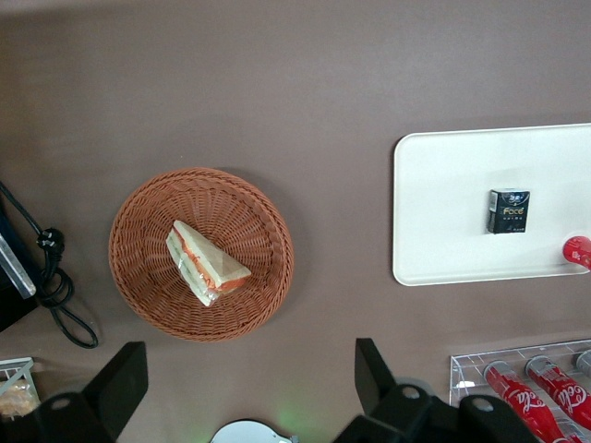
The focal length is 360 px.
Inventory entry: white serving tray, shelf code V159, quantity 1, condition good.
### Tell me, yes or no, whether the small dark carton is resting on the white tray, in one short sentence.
Yes, the small dark carton is on the white tray.

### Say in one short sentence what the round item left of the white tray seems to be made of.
It seems to be made of woven wicker.

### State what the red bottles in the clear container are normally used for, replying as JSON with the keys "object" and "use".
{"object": "red bottles", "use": "holding a drink"}

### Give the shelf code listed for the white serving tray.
Shelf code V159

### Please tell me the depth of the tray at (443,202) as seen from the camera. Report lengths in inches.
Roughly 23.9 inches from the viewpoint.

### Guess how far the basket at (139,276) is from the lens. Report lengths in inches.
That's 23.6 inches.

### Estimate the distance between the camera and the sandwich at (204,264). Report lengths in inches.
I'd estimate 20.4 inches.

